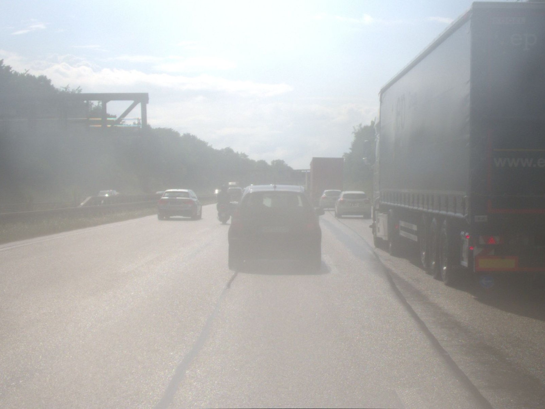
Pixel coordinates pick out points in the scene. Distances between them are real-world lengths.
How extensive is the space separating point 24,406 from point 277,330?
15.4 feet

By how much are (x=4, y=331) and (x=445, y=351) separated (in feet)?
15.6

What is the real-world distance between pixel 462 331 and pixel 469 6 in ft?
15.2

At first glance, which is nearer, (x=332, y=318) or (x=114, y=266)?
(x=332, y=318)

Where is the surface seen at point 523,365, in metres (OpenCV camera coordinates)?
(2.17, 1.39, 10.08)

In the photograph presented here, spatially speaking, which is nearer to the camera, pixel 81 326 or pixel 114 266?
pixel 81 326

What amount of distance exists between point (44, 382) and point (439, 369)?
3.23 metres

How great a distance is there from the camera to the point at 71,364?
9.99 m

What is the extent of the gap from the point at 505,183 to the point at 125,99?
6655 centimetres

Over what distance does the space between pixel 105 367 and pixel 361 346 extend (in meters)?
2.58

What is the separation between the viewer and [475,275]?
1509cm

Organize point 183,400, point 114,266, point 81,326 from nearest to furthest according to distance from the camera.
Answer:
point 183,400 → point 81,326 → point 114,266

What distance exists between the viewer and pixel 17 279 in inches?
744

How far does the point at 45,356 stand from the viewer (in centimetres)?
1030

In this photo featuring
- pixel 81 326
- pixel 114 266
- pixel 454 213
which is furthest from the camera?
pixel 114 266

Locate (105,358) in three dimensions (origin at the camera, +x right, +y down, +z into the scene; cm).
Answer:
(-147, 135, 1030)

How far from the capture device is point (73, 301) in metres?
15.3

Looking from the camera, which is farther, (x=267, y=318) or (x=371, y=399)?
(x=267, y=318)

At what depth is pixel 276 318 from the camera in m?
13.7

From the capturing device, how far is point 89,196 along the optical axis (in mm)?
48860

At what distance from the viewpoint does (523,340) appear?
39.0ft

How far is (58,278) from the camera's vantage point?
1926cm

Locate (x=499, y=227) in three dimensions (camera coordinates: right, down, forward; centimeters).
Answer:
(294, 30, 1506)
